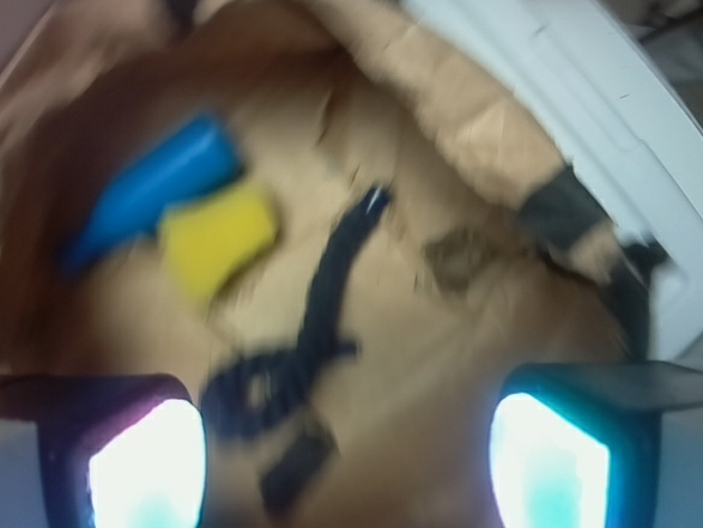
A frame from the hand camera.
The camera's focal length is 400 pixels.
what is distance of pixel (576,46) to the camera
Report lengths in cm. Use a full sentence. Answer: From the lens, pixel (576,46) is about 20.9 cm away.
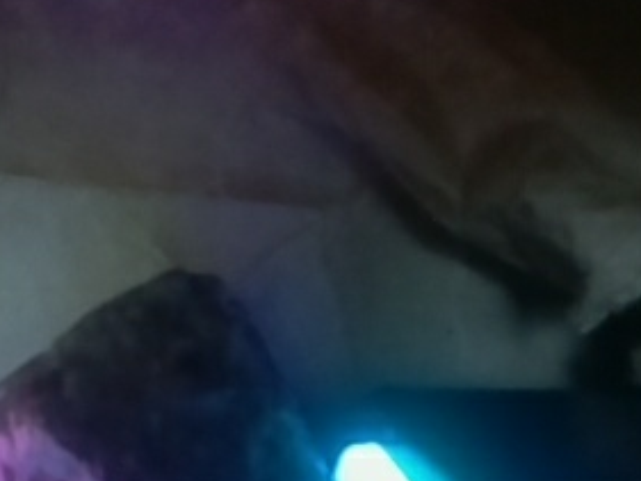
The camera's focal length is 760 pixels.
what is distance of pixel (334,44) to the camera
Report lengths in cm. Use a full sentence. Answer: From the lens, pixel (334,44) is about 8.0 cm away.
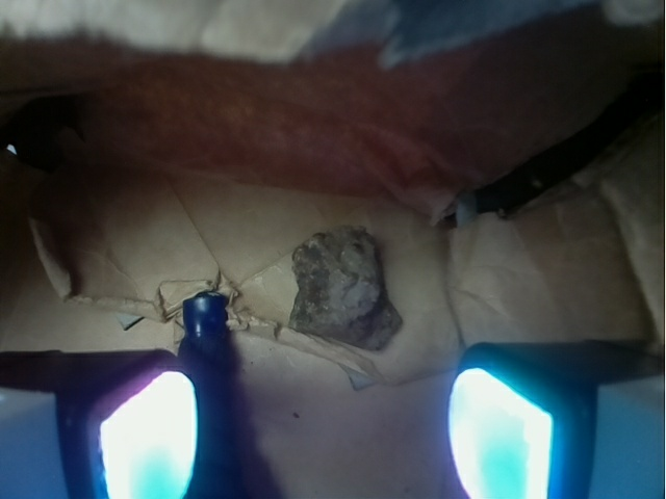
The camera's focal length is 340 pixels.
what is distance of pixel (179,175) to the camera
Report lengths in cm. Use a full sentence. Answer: From the lens, pixel (179,175) is about 12.7 cm away.
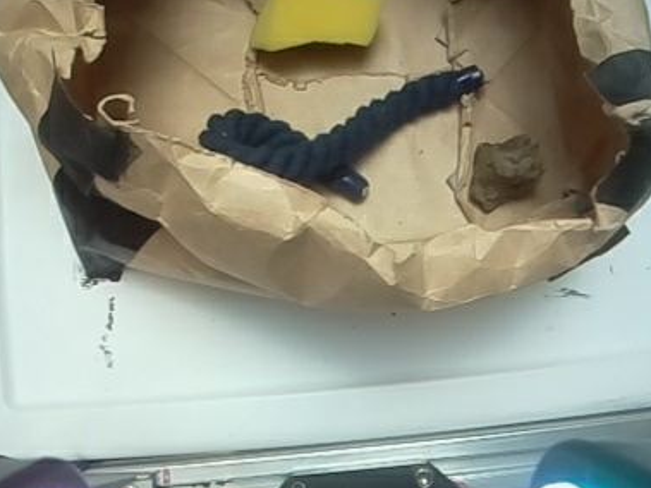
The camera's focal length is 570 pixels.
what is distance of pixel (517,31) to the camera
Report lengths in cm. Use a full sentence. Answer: From the lens, pixel (517,31) is about 31.5 cm away.
